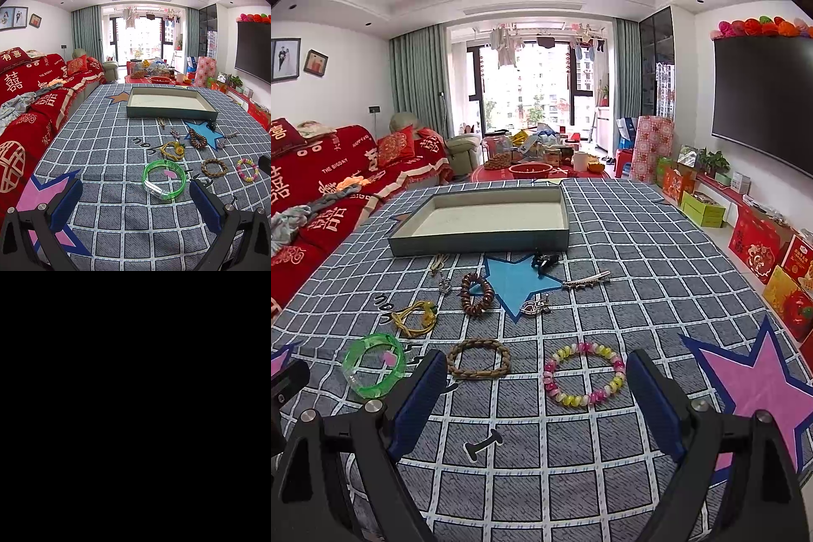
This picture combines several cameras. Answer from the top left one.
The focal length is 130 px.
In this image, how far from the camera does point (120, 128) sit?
0.334m

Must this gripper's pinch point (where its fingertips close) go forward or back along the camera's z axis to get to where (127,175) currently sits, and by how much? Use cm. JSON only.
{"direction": "forward", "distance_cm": 8.9}

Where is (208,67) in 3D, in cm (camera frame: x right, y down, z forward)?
(154.5, -147.6, 215.6)

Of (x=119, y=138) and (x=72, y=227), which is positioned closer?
(x=72, y=227)

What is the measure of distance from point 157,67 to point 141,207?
153.4 cm

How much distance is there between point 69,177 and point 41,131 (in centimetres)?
72.6

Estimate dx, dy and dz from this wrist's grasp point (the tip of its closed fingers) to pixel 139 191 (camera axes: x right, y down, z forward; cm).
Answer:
(0.6, 4.7, 6.3)

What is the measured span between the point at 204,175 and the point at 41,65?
2.113m

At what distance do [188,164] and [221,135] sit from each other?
0.543ft

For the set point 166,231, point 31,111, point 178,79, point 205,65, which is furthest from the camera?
point 205,65

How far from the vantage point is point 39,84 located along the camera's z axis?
122.7 centimetres

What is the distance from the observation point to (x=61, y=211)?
63 mm

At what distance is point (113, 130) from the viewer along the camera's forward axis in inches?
12.90

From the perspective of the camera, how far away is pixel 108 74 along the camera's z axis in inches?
95.21

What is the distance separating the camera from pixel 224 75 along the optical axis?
2.064 metres

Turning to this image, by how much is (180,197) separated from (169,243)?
7.7 cm

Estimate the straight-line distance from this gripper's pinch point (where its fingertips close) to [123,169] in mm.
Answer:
104

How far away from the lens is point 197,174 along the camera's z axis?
210 mm

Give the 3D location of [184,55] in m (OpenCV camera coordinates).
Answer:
(1.347, -2.248, 2.881)

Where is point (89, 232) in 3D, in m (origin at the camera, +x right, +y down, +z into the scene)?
(-0.065, 0.135, 0.134)

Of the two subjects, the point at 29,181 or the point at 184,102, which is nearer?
the point at 29,181

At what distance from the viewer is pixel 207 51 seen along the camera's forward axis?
2230 millimetres

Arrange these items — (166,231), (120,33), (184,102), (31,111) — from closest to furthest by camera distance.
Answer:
(166,231)
(184,102)
(31,111)
(120,33)

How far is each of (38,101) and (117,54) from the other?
4.223 metres

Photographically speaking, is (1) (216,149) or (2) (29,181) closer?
(2) (29,181)

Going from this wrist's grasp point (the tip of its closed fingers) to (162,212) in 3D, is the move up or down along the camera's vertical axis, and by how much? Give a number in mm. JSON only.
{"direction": "down", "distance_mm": 69}

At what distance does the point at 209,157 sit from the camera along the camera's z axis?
9.54 inches
